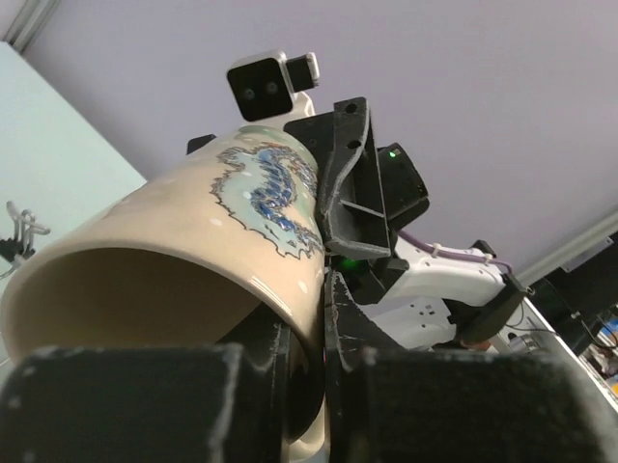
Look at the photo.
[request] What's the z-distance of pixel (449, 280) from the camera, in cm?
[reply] 43.8 cm
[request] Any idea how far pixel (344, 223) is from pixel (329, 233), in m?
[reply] 0.033 m
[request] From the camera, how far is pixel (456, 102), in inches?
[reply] 27.7 in
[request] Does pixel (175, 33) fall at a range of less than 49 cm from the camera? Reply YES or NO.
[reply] NO
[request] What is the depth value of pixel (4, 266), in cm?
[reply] 42.5 cm
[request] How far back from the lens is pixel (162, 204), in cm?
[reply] 10.1 cm
